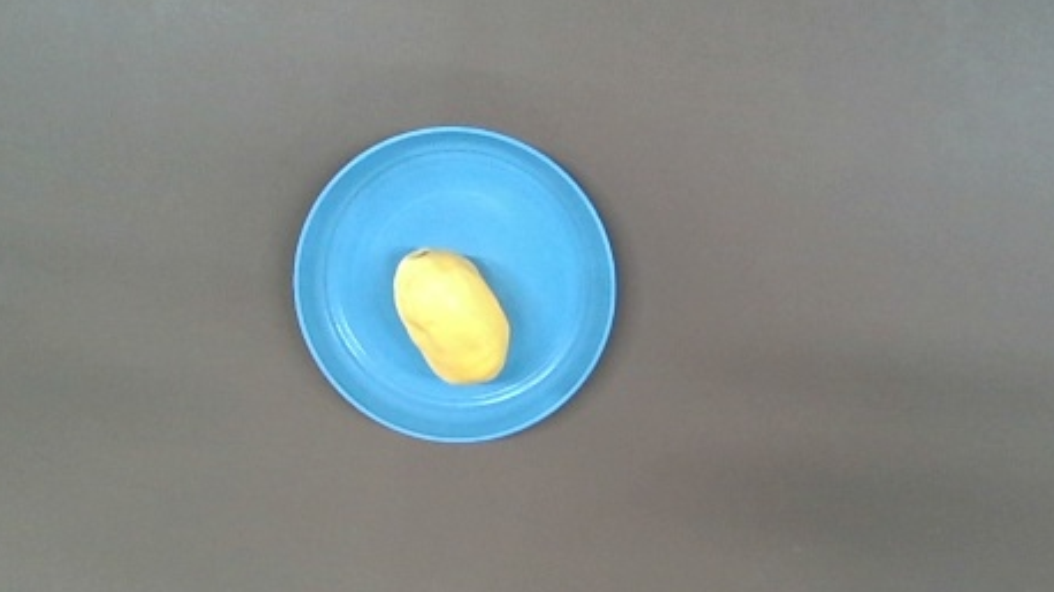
Q1. Grasp planning: width of the plate?
A1. 20.0 centimeters.

Q2. The yellow potato — how wide is it in reality?
A2. 5.5 centimeters.

Q3. Please tell me how long the yellow potato is.
A3. 8.9 centimeters.

